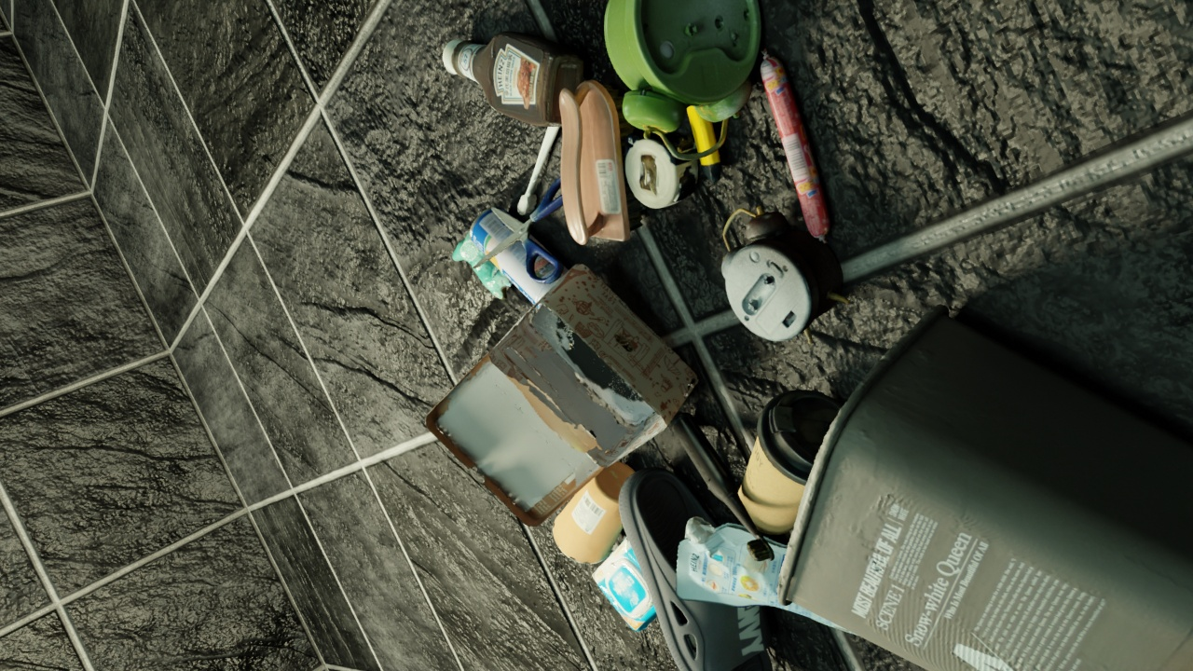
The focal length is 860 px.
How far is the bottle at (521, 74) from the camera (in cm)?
85.1
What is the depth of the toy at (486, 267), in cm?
102.5
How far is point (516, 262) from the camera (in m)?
0.921
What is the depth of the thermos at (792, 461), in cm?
74.3
